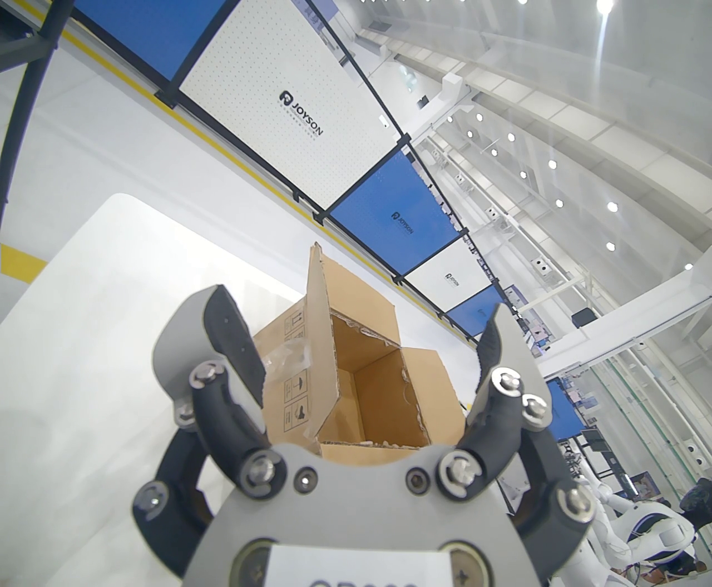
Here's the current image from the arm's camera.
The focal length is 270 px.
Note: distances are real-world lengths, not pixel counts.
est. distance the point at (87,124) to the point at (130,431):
1.67 metres
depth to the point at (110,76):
1.43 metres
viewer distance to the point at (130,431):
0.30 metres
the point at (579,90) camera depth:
4.06 metres
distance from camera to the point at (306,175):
2.35 metres
